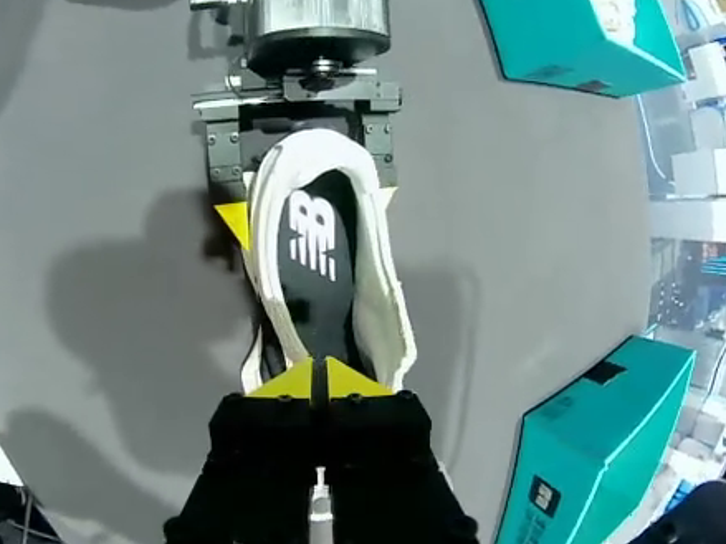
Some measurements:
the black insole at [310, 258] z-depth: 23.0 cm
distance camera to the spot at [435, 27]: 28.3 cm
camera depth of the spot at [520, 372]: 37.5 cm
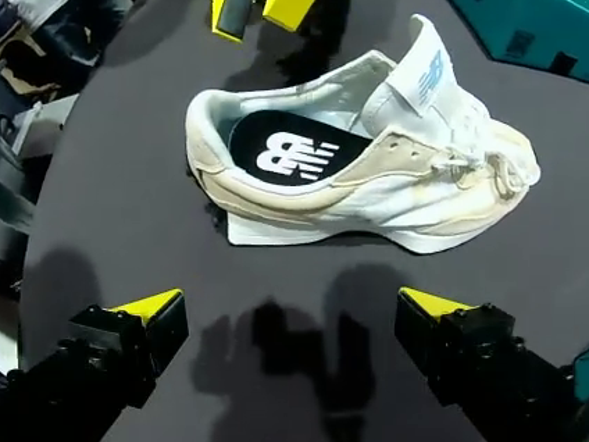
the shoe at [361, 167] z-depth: 14.8 cm
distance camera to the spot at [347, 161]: 19.4 cm
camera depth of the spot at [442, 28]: 32.7 cm
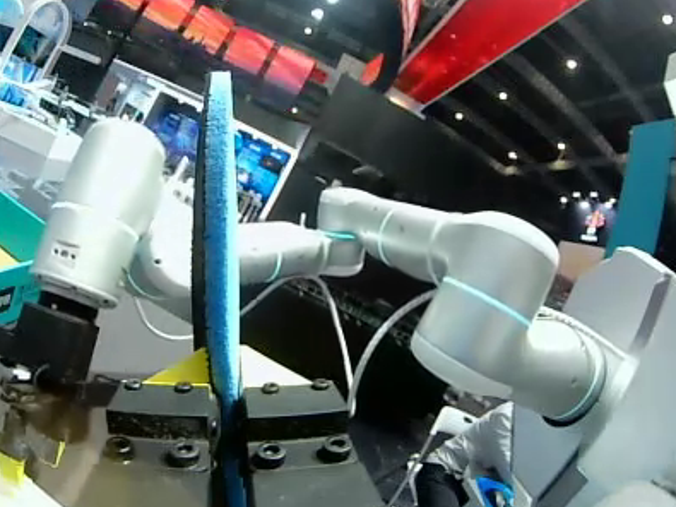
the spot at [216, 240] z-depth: 8.9 cm
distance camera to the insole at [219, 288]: 9.0 cm
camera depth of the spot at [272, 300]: 235.1 cm
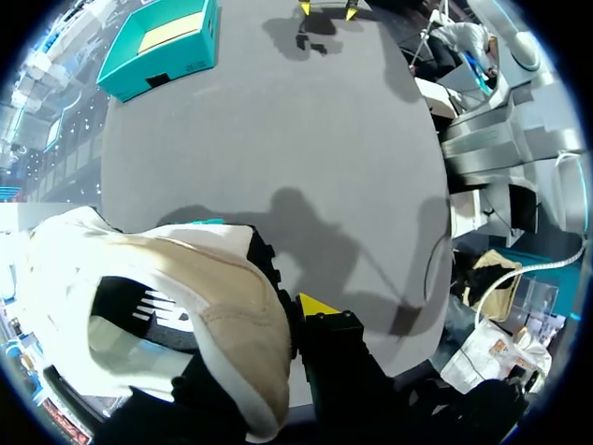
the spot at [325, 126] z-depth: 40.5 cm
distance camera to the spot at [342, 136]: 41.1 cm
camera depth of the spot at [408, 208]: 44.2 cm
